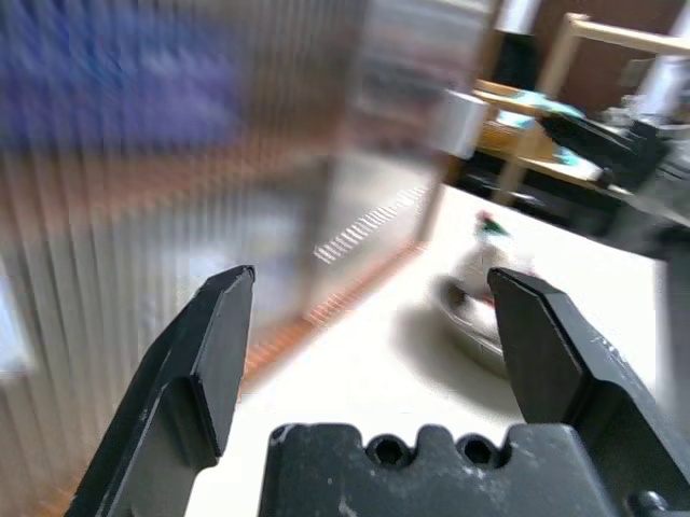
distance from camera to point (412, 264): 512 mm
camera range to point (244, 298): 101 mm
3D dist point (656, 455) to point (275, 16): 208 mm
point (55, 139) depth value: 139 mm
point (275, 16) depth value: 194 mm
estimated depth of point (577, 344): 75 mm
sensor-to-point (656, 455) distance: 61 mm
point (294, 388) camera distance: 311 mm
